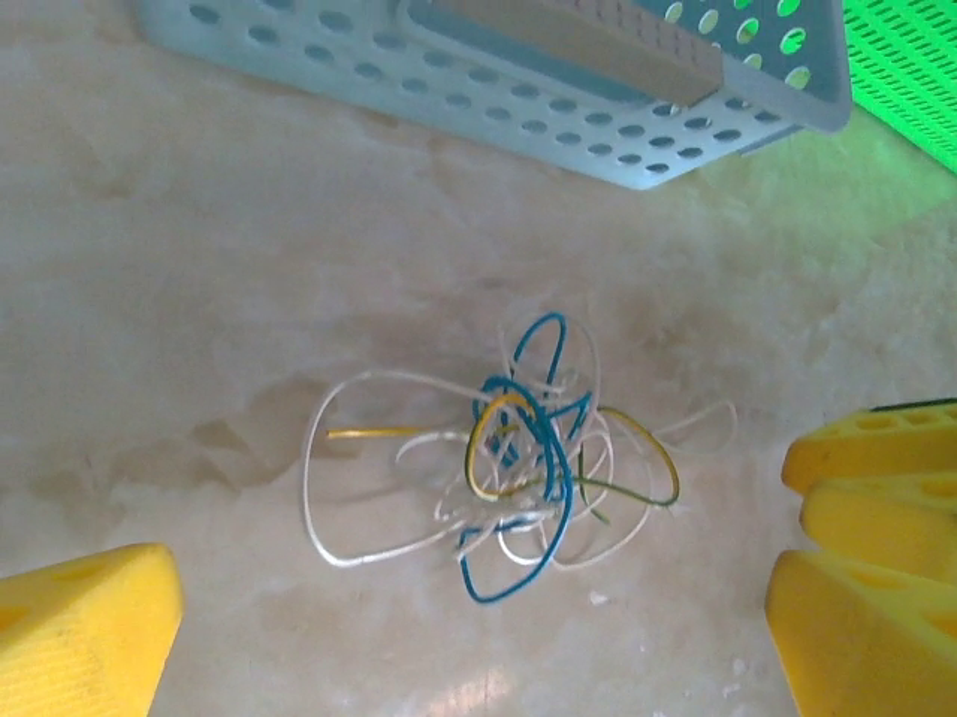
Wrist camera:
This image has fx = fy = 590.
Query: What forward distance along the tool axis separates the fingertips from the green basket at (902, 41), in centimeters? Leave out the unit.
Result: 26
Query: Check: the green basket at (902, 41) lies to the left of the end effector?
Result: No
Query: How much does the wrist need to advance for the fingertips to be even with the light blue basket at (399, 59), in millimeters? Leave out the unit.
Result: 114
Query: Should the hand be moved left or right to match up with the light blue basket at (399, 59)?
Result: left
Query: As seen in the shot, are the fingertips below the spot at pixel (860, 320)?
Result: Yes
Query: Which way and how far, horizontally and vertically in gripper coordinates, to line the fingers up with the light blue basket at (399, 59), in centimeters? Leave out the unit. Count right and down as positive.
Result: (-2, -8)
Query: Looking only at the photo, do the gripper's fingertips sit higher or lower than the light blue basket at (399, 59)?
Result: Lower
